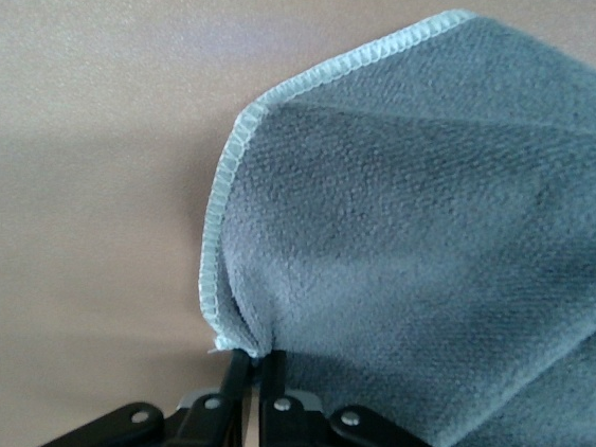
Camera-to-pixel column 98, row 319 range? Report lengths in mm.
149 millimetres
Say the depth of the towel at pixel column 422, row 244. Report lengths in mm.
137 millimetres
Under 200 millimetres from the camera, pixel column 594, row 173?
Yep
